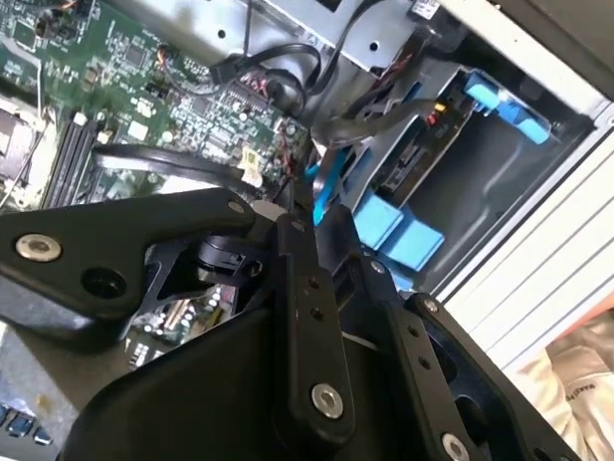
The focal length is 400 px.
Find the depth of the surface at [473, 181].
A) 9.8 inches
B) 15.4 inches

A

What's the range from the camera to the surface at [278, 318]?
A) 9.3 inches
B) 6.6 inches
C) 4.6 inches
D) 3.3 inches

D

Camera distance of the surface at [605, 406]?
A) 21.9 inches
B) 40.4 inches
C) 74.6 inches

A

